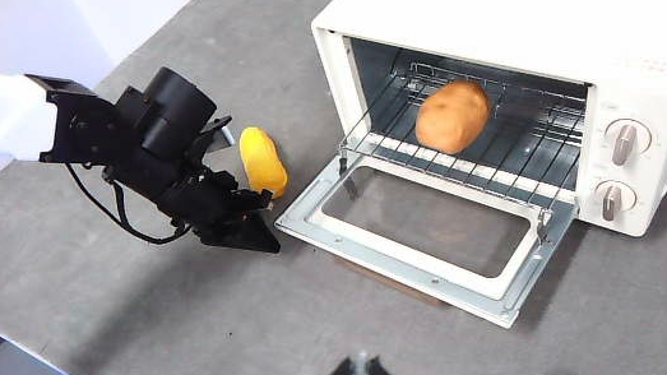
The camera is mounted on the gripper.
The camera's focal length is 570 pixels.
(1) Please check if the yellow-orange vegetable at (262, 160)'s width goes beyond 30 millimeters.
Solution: yes
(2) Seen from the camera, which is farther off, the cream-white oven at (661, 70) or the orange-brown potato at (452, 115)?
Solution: orange-brown potato
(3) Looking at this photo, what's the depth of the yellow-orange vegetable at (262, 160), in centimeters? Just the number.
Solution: 73.5
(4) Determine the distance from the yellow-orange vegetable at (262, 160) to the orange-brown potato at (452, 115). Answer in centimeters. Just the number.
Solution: 27.0
